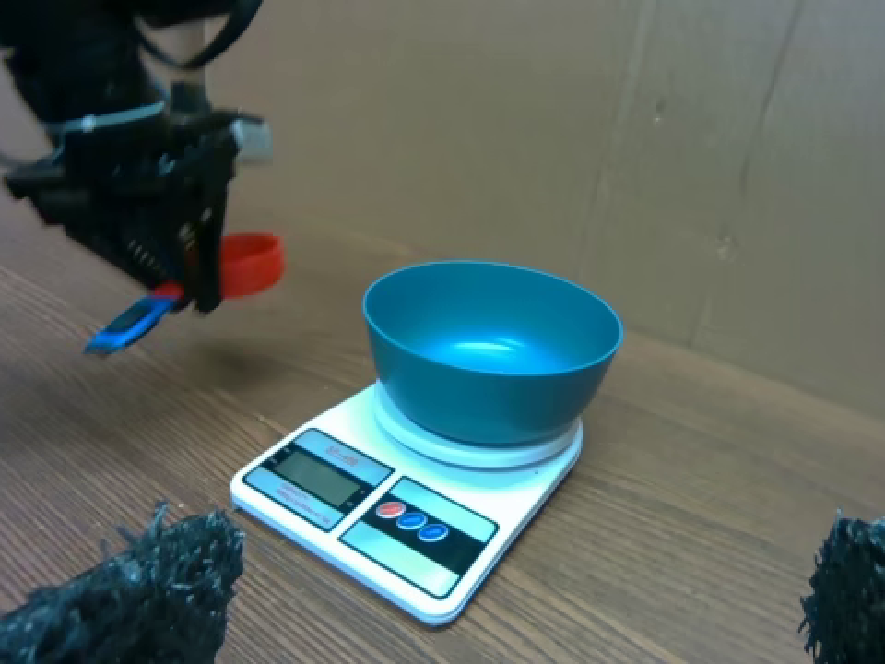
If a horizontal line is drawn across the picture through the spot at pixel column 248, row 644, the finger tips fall above it.
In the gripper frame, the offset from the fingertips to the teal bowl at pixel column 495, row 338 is 33 millimeters to the left, 130 millimeters down and 351 millimeters forward.
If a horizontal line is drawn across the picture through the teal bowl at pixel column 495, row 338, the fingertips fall below it.
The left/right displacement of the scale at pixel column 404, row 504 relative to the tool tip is 73 millimeters to the left.
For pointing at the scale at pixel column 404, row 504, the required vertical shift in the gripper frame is down.
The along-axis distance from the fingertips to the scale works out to 191 millimeters.
